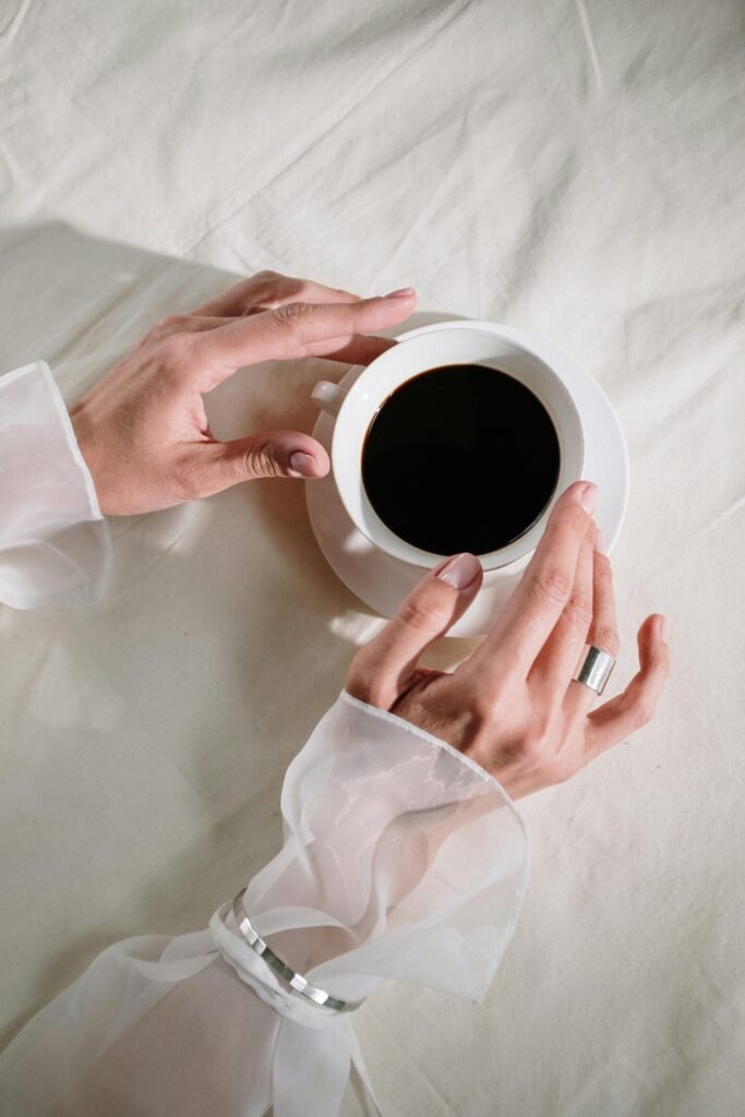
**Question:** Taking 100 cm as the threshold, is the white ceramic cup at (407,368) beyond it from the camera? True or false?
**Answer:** false

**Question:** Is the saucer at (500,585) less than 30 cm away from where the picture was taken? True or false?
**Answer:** false

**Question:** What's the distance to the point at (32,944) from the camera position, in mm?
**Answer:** Approximately 554 mm.

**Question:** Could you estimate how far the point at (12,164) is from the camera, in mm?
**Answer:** Estimated at 609 mm.

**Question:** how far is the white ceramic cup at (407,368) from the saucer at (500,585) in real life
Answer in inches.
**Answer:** That's roughly 4 in.

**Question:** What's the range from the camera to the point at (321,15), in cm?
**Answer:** About 60 cm.

